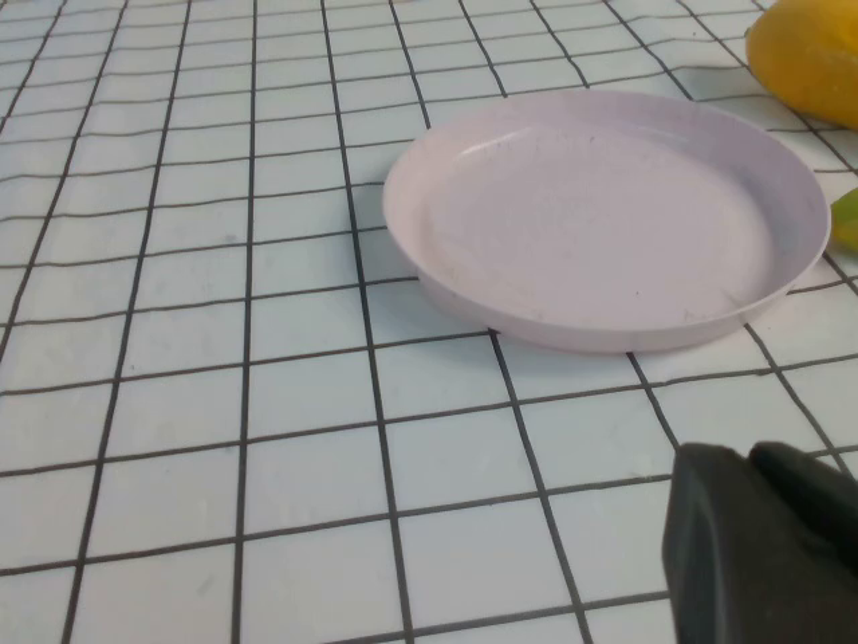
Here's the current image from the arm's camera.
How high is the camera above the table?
21.1 cm
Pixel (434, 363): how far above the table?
0.0 cm
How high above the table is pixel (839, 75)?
3.2 cm
